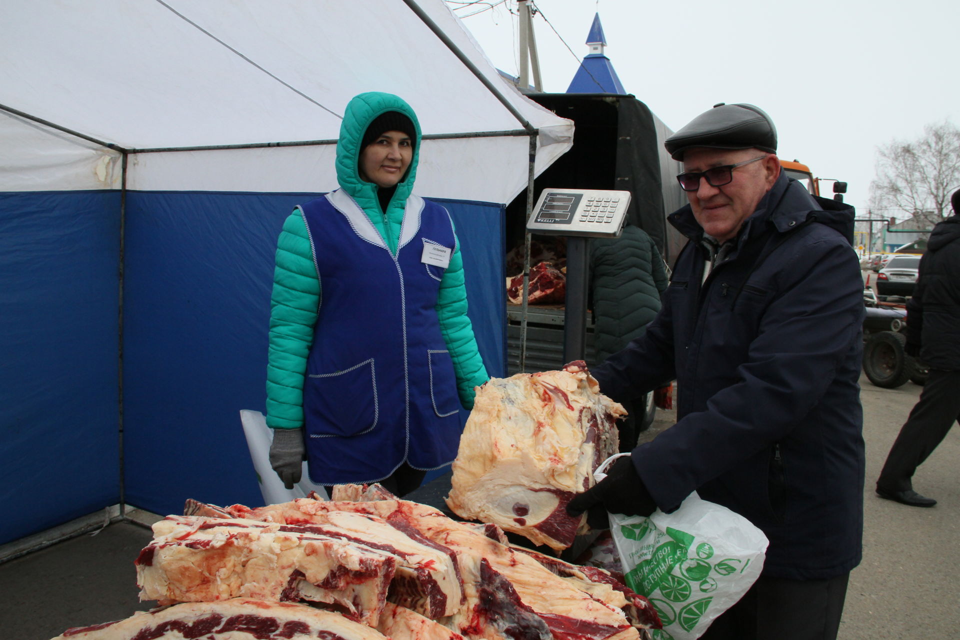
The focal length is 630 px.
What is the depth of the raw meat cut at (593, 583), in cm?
139.4
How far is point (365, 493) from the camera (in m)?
1.616
